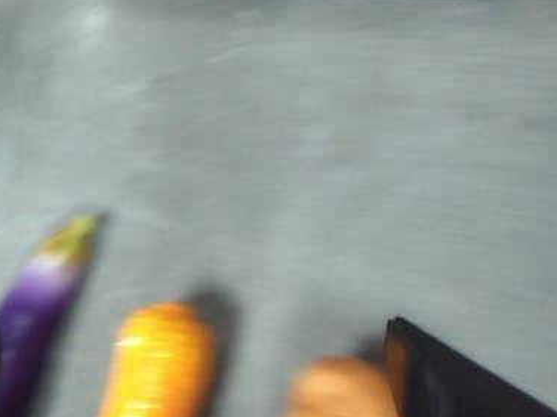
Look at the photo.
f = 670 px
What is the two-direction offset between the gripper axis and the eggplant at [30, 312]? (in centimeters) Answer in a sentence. Shift 9.9 cm to the left and 14.9 cm down.
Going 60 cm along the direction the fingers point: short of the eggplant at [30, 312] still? Nope
